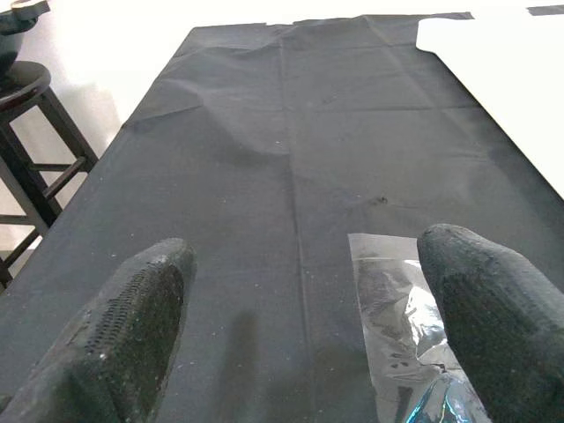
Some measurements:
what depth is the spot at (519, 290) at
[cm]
6.6 cm or so.
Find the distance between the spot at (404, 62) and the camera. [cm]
Estimated at 49.7 cm.
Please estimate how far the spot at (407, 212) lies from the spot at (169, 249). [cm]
Approximately 21.1 cm.
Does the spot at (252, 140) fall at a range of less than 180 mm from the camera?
no
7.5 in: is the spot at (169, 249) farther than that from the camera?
no
